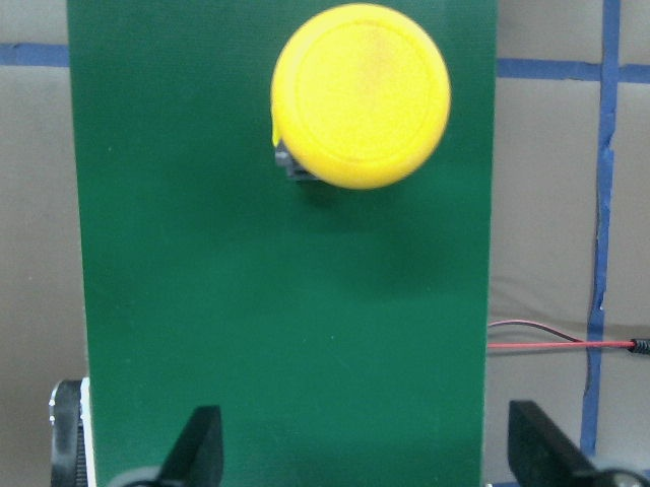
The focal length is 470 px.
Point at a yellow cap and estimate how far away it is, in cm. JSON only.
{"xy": [360, 88], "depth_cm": 11.7}
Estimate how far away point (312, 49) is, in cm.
11.5
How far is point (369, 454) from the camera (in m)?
0.184
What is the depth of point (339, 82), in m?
0.117
